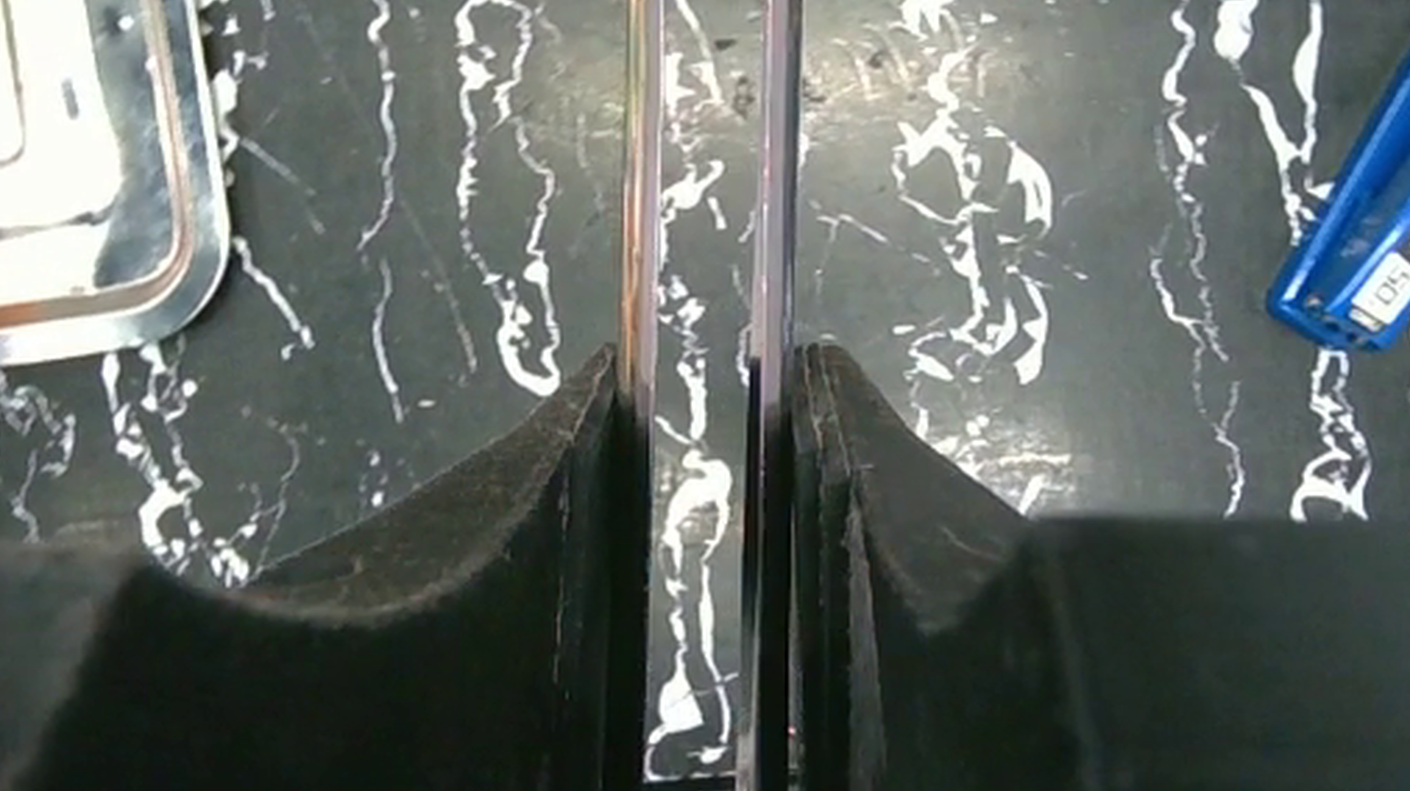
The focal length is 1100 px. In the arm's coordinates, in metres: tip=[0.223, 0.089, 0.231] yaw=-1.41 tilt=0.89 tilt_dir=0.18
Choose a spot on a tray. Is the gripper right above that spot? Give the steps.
Tray: pixel (43, 71)
Spot straight below the gripper: (748, 296)
Offset right in the image ≈ -0.236 m
Offset up in the image ≈ 0.075 m
Image right, in the arm's axes = (cos(yaw), sin(yaw)) = (cos(-1.41), sin(-1.41)) = (0.160, -0.987)
Image up, in the arm's axes = (-sin(yaw), cos(yaw)) = (0.987, 0.160)
Move = offset right × image right + offset up × image up = -0.236 × (0.160, -0.987) + 0.075 × (0.987, 0.160) = (0.036, 0.245) m
Goal = tip + move = (0.223, 0.089) + (0.036, 0.245) = (0.259, 0.334) m
Distance to move = √(0.036² + 0.245²) = 0.248 m
Lined up (within 0.02 m)? 0.248 ≥ 0.02, so no
